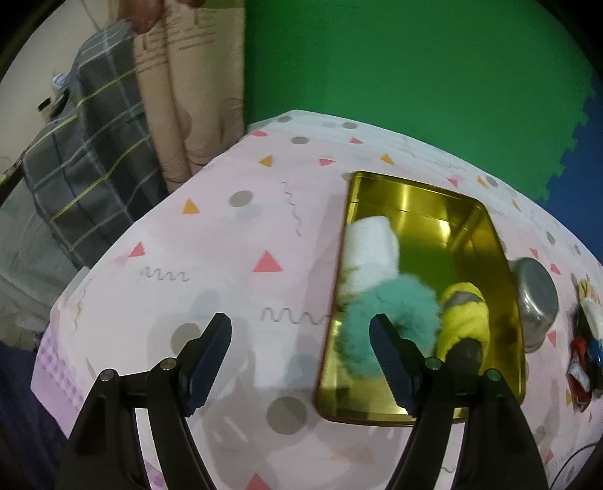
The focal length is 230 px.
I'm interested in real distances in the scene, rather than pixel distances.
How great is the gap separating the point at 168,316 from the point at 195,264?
62 mm

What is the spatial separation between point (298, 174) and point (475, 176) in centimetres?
33.7

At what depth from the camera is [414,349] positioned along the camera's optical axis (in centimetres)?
8.1

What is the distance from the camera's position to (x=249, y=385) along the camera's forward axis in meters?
0.160

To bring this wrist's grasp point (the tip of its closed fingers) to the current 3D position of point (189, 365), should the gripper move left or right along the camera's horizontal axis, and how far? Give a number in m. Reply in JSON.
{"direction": "left", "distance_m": 0.041}

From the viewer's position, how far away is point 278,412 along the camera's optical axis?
14.8 cm

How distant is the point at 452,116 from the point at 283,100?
0.390 m

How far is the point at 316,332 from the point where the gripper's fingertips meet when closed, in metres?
0.065

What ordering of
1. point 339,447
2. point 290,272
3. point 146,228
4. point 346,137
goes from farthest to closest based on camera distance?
point 346,137
point 146,228
point 290,272
point 339,447

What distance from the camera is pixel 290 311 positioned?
0.198 metres

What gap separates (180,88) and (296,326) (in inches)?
16.01

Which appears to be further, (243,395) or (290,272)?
(290,272)

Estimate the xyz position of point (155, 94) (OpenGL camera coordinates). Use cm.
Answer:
(-25.6, 28.4, -27.6)

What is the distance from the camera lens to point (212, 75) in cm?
30.8

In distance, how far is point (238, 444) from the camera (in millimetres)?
130

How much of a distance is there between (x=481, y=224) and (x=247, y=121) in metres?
0.625

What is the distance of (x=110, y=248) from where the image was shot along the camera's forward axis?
238 mm

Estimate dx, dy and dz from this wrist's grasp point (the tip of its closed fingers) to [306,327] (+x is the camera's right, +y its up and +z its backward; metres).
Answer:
(0.006, -0.026, -0.059)

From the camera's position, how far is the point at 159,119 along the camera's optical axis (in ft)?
1.029

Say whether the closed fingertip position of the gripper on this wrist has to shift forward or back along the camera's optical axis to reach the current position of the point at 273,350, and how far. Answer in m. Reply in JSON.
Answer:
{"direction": "forward", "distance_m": 0.047}

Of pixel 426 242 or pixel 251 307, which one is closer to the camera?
pixel 251 307

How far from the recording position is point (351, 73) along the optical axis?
0.363 meters

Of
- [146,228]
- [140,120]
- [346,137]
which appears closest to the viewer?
[146,228]

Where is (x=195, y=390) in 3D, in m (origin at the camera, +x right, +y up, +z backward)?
(-0.038, -0.048, -0.067)

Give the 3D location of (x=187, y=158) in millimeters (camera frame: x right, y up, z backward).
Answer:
(-228, 196, -400)

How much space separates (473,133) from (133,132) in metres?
0.825

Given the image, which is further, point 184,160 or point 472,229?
point 184,160
